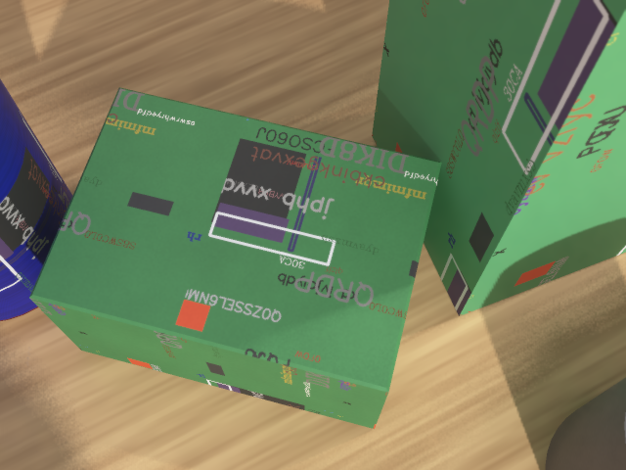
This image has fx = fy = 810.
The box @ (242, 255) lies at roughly 7.9 inches from the camera.
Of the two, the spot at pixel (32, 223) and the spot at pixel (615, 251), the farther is the spot at pixel (615, 251).
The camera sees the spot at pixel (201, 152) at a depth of 8.4 inches.
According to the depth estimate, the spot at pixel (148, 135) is 8.5 inches from the camera.
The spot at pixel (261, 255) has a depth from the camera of 7.9 inches.
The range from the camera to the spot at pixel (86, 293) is 7.8 inches.
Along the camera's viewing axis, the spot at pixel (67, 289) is 7.8 inches out.
